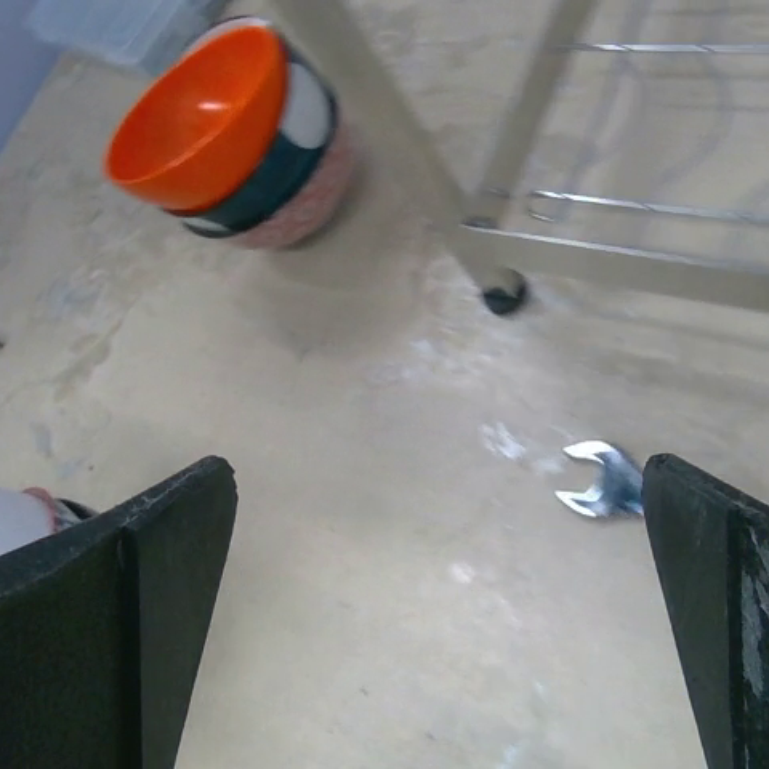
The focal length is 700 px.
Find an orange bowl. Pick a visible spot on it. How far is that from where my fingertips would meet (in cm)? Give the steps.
Where the fingertips would meet: pixel (438, 467), depth ≈ 15.0 cm
Orange bowl: pixel (218, 79), depth ≈ 38.3 cm
Forward = object depth - fingertip depth = 38.3 - 15.0 = 23.3 cm
Right of the fingertips ≈ -12.4 cm
Down from the fingertips ≈ -19.1 cm
Total distance = √(forward² + right² + down²) = √(23.3² + (-12.4)² + (-19.1)²) = 32.6 cm
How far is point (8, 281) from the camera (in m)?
0.571
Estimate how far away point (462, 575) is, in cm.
31.2
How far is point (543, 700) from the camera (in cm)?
27.8
